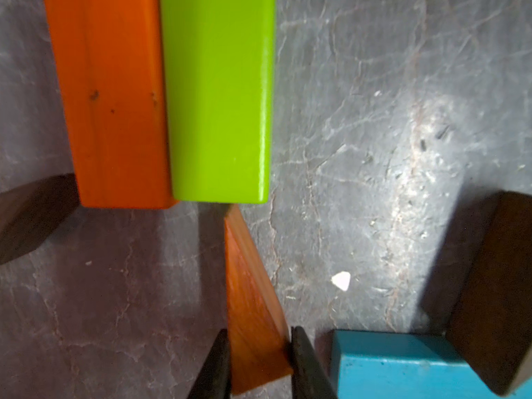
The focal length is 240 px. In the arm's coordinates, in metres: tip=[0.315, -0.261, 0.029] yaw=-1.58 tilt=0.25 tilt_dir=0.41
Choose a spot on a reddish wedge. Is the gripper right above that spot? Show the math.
Reddish wedge: pixel (251, 307)
Going straight down, the gripper lands at: (261, 340)
Gap right in the picture ≈ -0.002 m
Gap up in the picture ≈ 0.023 m
Picture right, in the arm's axes = (cos(yaw), sin(yaw)) = (cos(-1.58), sin(-1.58)) = (-0.009, -1.000)
Picture up, in the arm's axes = (-sin(yaw), cos(yaw)) = (1.000, -0.009)
Move = gap right × picture right + gap up × picture up = -0.002 × (-0.009, -1.000) + 0.023 × (1.000, -0.009) = (0.023, 0.002) m
Goal = tip + move = (0.315, -0.261) + (0.023, 0.002) = (0.338, -0.259) m
Length of the move = √(0.023² + 0.002²) = 0.023 m
Lined up (within 0.02 m)? 0.023 ≥ 0.02, so no
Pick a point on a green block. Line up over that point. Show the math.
Green block: pixel (221, 104)
Going straight down, the gripper lands at: (261, 340)
Gap right in the picture ≈ -0.010 m
Gap up in the picture ≈ 0.082 m
Picture right, in the arm's axes = (cos(yaw), sin(yaw)) = (cos(-1.58), sin(-1.58)) = (-0.009, -1.000)
Picture up, in the arm's axes = (-sin(yaw), cos(yaw)) = (1.000, -0.009)
Move = gap right × picture right + gap up × picture up = -0.010 × (-0.009, -1.000) + 0.082 × (1.000, -0.009) = (0.082, 0.009) m
Goal = tip + move = (0.315, -0.261) + (0.082, 0.009) = (0.397, -0.252) m
Length of the move = √(0.082² + 0.009²) = 0.082 m
Lined up already (within 0.02 m)? 0.082 ≥ 0.02, so no
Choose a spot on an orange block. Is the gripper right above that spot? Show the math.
Orange block: pixel (114, 108)
Going straight down, the gripper lands at: (261, 340)
Gap right in the picture ≈ -0.041 m
Gap up in the picture ≈ 0.082 m
Picture right, in the arm's axes = (cos(yaw), sin(yaw)) = (cos(-1.58), sin(-1.58)) = (-0.009, -1.000)
Picture up, in the arm's axes = (-sin(yaw), cos(yaw)) = (1.000, -0.009)
Move = gap right × picture right + gap up × picture up = -0.041 × (-0.009, -1.000) + 0.082 × (1.000, -0.009) = (0.082, 0.040) m
Goal = tip + move = (0.315, -0.261) + (0.082, 0.040) = (0.397, -0.221) m
Length of the move = √(0.082² + 0.040²) = 0.091 m
Lined up (within 0.02 m)? 0.091 ≥ 0.02, so no
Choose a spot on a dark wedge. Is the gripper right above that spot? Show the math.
Dark wedge: pixel (1, 224)
Going straight down, the gripper lands at: (261, 340)
Gap right in the picture ≈ -0.087 m
Gap up in the picture ≈ 0.048 m
Picture right, in the arm's axes = (cos(yaw), sin(yaw)) = (cos(-1.58), sin(-1.58)) = (-0.009, -1.000)
Picture up, in the arm's axes = (-sin(yaw), cos(yaw)) = (1.000, -0.009)
Move = gap right × picture right + gap up × picture up = -0.087 × (-0.009, -1.000) + 0.048 × (1.000, -0.009) = (0.049, 0.087) m
Goal = tip + move = (0.315, -0.261) + (0.049, 0.087) = (0.364, -0.174) m
Length of the move = √(0.049² + 0.087²) = 0.100 m
Lined up (within 0.02 m)? 0.100 ≥ 0.02, so no
